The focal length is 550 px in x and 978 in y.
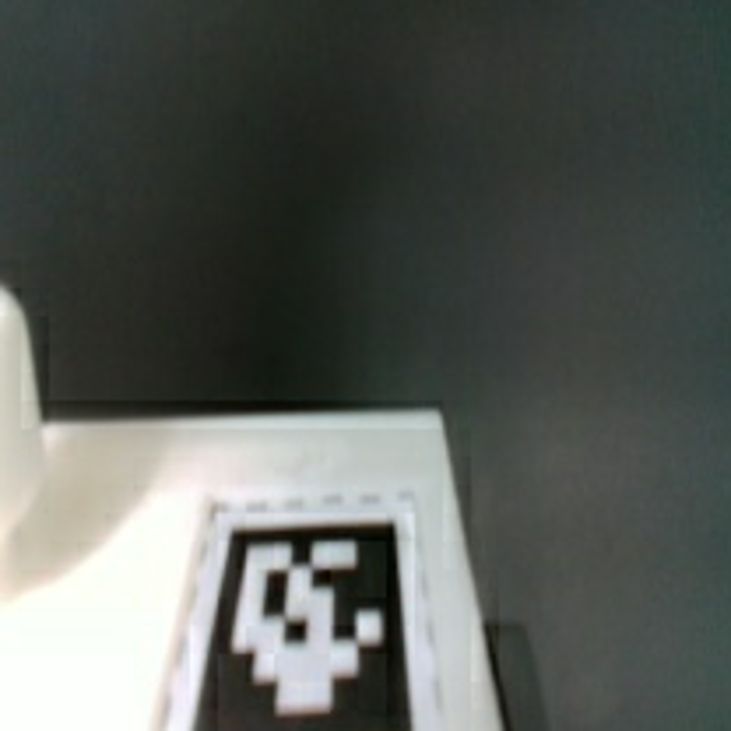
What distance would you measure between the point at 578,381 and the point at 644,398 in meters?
0.018

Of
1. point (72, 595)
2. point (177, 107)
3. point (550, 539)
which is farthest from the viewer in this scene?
point (550, 539)

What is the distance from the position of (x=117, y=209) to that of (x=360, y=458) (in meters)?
0.065

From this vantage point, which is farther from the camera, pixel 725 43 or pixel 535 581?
pixel 535 581

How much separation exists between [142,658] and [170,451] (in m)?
0.026

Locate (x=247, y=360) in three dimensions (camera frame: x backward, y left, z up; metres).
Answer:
(-0.128, 0.027, 0.001)

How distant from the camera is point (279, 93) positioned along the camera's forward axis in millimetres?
117

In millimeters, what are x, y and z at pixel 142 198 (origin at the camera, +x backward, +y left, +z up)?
(-119, 48, 20)

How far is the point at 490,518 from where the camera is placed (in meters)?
0.142

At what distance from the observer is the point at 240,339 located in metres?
0.127

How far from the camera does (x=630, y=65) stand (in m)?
0.122

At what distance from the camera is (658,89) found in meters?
0.123

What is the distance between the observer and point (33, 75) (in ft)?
0.367

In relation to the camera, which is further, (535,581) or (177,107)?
(535,581)

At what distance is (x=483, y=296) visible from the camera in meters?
0.130

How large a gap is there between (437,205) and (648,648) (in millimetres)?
94

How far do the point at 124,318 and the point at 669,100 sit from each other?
0.407 ft

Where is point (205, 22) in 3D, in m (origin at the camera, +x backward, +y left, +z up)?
(-0.113, 0.032, 0.039)

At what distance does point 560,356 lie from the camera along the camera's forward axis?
0.134m

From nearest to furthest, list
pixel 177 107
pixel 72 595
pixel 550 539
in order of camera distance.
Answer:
1. pixel 72 595
2. pixel 177 107
3. pixel 550 539

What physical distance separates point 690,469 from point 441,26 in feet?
0.299

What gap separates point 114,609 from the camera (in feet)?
0.235
